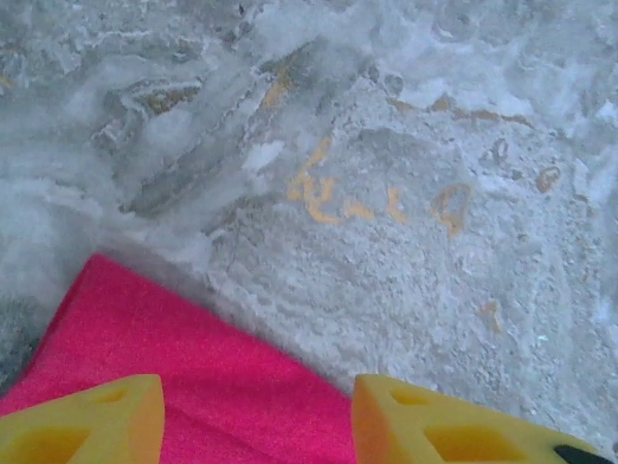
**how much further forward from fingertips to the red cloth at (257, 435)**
32 mm.

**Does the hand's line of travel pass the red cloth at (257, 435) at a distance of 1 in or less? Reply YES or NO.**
NO.

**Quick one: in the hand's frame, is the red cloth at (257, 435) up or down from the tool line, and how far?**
48 mm down.

